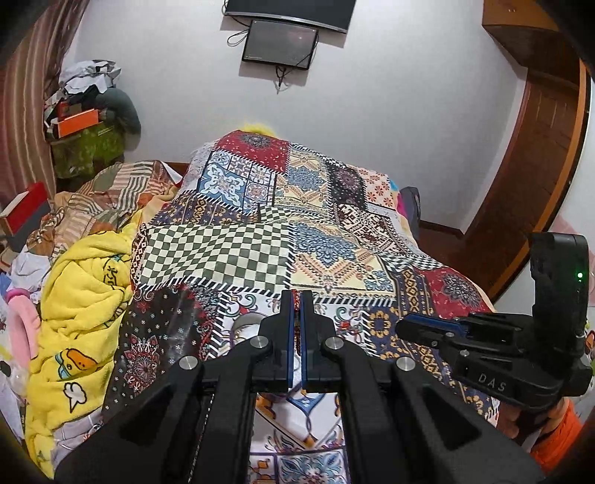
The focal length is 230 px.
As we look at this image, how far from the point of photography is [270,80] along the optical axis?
3.687 ft

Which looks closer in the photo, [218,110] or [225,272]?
[225,272]

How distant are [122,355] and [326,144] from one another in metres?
1.506

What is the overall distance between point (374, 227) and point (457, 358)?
604 millimetres

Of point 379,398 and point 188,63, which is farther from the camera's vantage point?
point 188,63

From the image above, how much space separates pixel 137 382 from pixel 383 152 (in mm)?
1707

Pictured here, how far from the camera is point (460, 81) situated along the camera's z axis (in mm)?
1060

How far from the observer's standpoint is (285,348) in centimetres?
7.6

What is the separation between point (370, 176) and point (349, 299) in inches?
25.36

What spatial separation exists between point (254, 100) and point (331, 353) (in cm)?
146.7

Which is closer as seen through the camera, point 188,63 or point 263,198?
point 263,198

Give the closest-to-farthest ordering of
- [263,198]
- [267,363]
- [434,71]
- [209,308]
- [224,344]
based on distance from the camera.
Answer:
[267,363], [224,344], [209,308], [263,198], [434,71]

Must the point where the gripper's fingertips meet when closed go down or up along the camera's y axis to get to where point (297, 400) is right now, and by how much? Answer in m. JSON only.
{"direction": "down", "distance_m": 0.130}

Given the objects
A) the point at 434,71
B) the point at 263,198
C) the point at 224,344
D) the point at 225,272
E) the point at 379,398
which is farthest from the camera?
the point at 434,71

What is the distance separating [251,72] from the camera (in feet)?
3.539

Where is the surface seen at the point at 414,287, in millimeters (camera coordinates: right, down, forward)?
(200, 82, 354)

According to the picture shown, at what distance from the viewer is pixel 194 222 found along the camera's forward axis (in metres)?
0.449

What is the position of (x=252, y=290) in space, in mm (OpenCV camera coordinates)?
(-61, 67, 294)

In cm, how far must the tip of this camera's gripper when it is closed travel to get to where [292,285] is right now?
18.9

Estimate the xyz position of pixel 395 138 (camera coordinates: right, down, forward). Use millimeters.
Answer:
(684, -712, 1391)

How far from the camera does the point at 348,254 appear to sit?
0.375 metres

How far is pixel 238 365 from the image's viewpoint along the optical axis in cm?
6.6

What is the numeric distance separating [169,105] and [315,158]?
44.51 inches

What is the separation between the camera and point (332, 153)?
1.461m

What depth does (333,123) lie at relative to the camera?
1325 millimetres

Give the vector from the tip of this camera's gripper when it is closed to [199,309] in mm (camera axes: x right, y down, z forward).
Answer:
(-124, 52, 127)

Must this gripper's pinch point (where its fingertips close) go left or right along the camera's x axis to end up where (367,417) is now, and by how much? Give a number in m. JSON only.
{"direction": "right", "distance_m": 0.018}
